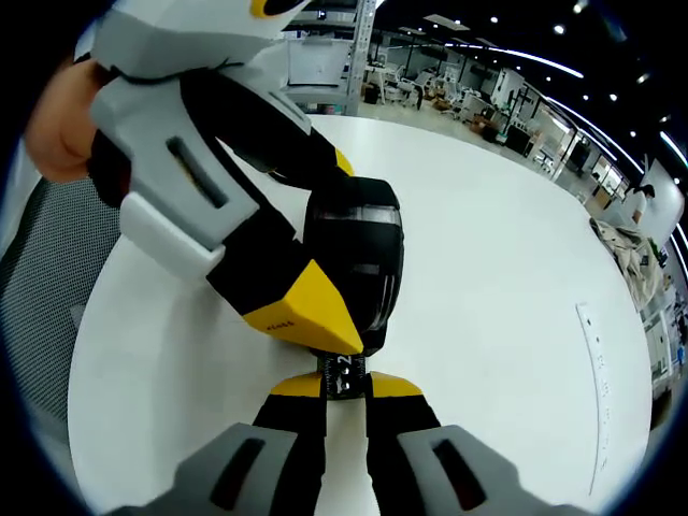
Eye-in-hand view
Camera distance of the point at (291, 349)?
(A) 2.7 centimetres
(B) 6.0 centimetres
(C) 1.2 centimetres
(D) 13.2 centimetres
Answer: D
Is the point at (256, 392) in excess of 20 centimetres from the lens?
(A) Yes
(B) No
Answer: B
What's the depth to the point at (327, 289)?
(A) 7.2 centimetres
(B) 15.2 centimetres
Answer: A
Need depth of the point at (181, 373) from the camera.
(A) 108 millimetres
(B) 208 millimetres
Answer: A
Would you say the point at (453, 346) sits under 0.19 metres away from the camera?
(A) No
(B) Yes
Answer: B
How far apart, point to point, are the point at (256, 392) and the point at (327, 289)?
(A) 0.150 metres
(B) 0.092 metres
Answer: B
